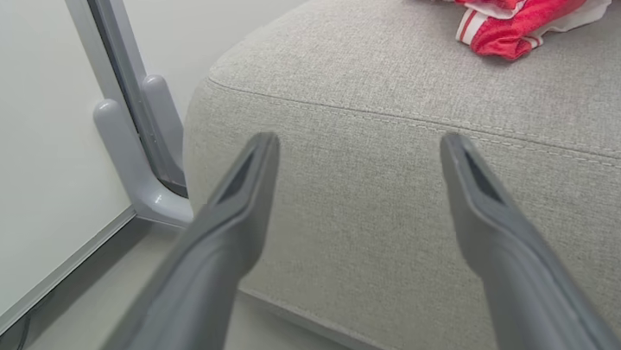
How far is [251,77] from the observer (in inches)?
14.04

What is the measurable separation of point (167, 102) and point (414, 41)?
18.16 inches

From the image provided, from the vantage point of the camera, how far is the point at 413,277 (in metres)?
0.309

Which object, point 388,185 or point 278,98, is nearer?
point 388,185

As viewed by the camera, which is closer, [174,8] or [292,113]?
[292,113]

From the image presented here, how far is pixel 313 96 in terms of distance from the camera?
0.316 m

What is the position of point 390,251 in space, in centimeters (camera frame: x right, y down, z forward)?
(5.8, 5.4, 30.7)

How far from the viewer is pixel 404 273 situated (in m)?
0.311

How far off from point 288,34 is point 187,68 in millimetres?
357

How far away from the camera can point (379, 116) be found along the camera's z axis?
0.933ft

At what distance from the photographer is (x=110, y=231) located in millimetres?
647

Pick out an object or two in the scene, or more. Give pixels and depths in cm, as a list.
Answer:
- grey sofa (598,119): 22.3 cm

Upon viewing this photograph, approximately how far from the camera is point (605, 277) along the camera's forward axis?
0.225 metres

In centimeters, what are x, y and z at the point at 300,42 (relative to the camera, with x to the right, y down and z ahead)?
(-0.9, -11.5, 36.2)

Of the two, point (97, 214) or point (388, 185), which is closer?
point (388, 185)

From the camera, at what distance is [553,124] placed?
9.13 inches

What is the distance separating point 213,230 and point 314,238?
27.0 centimetres

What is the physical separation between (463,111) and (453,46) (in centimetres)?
6.8
